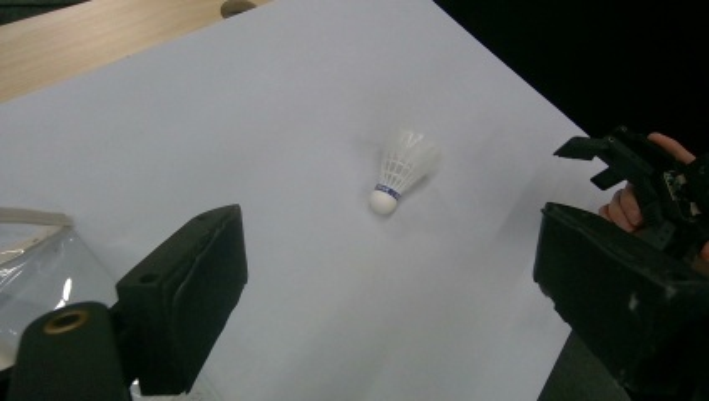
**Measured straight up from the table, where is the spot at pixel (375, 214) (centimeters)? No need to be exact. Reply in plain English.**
It's 0 centimeters up.

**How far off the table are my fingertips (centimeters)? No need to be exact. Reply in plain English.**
The drop is 21 centimeters.

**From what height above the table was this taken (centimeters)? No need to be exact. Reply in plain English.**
The camera is at 31 centimeters.

